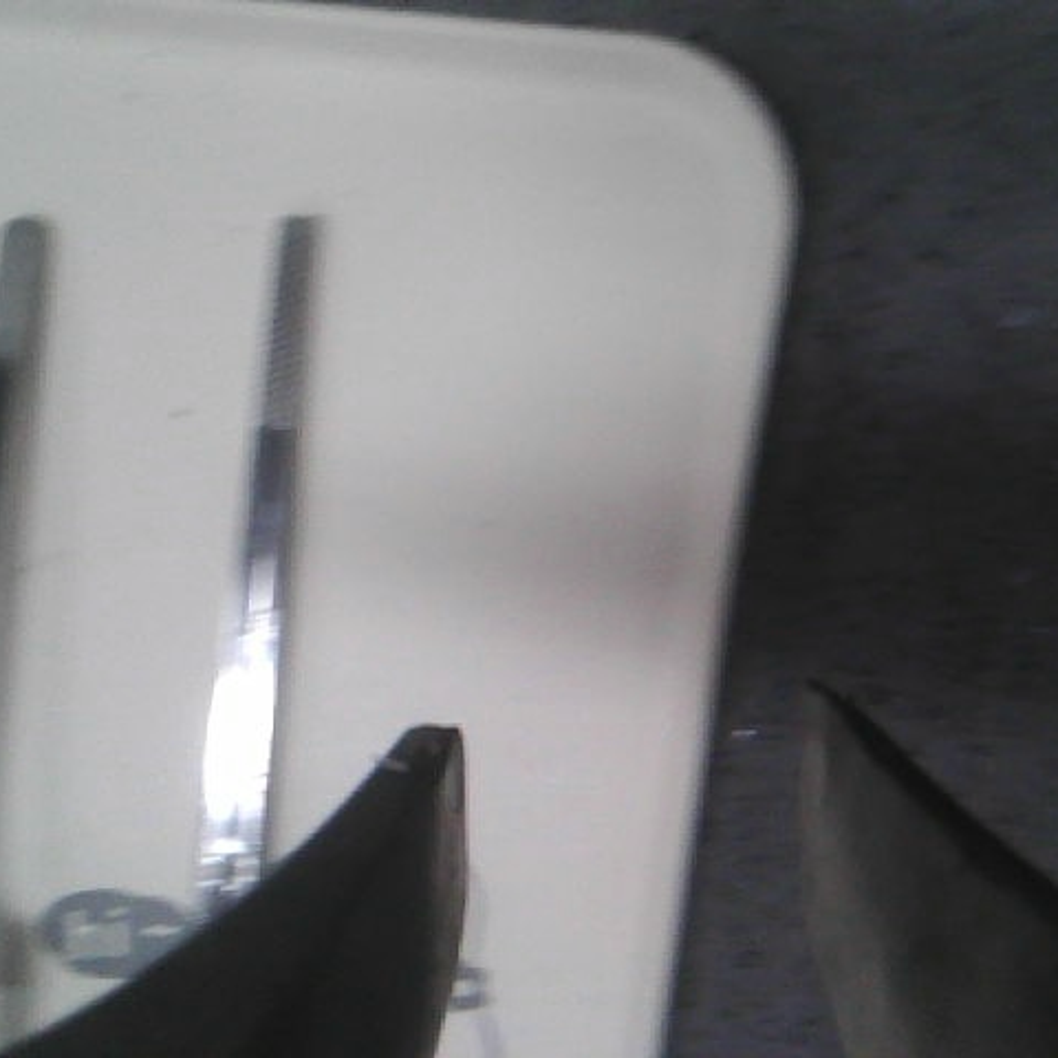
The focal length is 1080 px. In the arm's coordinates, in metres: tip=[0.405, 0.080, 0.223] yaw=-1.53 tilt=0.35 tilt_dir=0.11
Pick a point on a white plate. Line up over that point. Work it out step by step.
White plate: pixel (554, 208)
Going straight down, the gripper lands at: (655, 658)
Gap right in the image ≈ -0.017 m
Gap up in the image ≈ 0.089 m
Image right, in the arm's axes = (cos(yaw), sin(yaw)) = (cos(-1.53), sin(-1.53)) = (0.041, -0.999)
Image up, in the arm's axes = (-sin(yaw), cos(yaw)) = (0.999, 0.041)
Move = gap right · image right + gap up · image up = -0.017 · (0.041, -0.999) + 0.089 · (0.999, 0.041) = (0.088, 0.021) m
New position = tip + move = (0.405, 0.080) + (0.088, 0.021) = (0.493, 0.101) m
Distance to move = √(0.088² + 0.021²) = 0.090 m
Lined up to begin with (within 0.02 m)? 0.090 ≥ 0.02, so no
